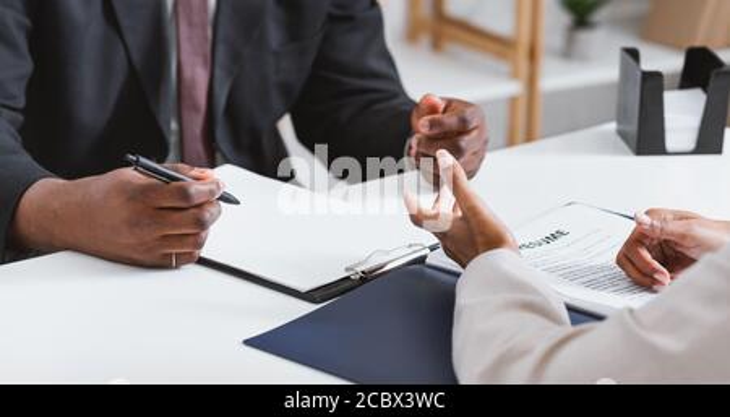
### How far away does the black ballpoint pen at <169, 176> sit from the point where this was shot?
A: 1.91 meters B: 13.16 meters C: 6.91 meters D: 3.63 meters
A

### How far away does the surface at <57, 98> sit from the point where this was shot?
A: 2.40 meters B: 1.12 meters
A

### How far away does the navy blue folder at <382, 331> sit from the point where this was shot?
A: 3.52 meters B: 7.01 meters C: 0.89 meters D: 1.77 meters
D

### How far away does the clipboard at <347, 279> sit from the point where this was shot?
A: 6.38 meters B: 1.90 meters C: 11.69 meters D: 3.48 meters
B

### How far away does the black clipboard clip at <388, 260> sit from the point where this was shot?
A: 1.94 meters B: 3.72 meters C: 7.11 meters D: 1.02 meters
A

